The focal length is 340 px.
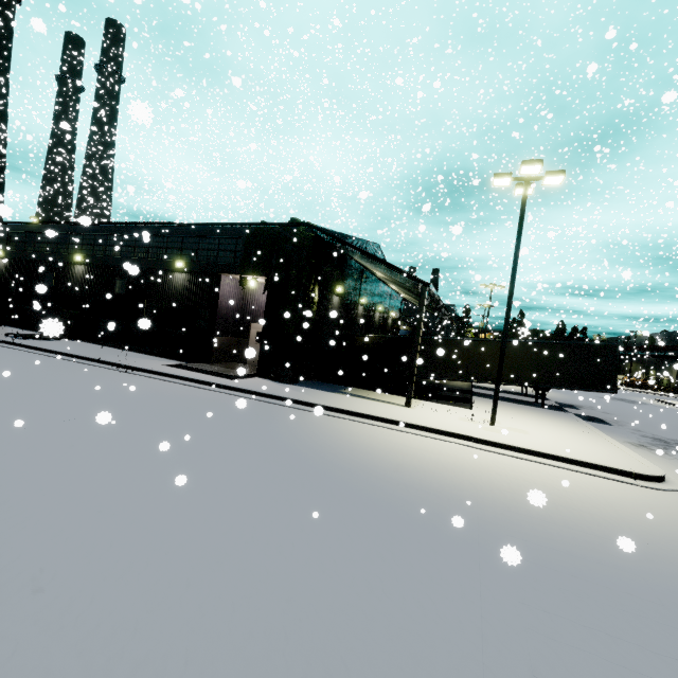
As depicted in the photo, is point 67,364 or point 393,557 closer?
point 393,557

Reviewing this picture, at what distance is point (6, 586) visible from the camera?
350cm

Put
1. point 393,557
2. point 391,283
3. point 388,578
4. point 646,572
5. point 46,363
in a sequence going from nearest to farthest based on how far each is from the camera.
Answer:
point 388,578 < point 393,557 < point 646,572 < point 46,363 < point 391,283

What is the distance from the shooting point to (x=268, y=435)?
368 inches

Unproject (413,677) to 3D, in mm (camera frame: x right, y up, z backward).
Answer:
(688, -3118, -3123)

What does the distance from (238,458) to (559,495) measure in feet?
24.5

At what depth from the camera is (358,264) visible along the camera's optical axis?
23172 mm

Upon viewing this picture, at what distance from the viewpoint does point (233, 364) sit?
19.2 metres

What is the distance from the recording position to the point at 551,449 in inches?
428

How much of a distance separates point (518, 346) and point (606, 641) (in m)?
18.6

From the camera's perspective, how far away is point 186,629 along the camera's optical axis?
3295mm

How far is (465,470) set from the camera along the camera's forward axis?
866cm

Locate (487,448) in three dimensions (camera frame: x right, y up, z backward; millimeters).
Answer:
(4703, -3464, -10711)

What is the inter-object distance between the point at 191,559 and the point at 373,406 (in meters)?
10.2

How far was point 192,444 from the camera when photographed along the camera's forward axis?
315 inches

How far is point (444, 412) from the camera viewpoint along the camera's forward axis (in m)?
14.6

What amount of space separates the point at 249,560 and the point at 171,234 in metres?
20.0

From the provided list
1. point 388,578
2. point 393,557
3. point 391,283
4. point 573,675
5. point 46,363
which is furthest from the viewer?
point 391,283

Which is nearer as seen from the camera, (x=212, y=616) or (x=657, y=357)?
(x=212, y=616)

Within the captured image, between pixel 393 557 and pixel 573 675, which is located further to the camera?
pixel 393 557

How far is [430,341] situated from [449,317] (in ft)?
21.1

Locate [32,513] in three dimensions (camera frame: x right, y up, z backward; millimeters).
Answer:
(-4276, -2430, -4727)

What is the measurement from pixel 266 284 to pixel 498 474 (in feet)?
43.4
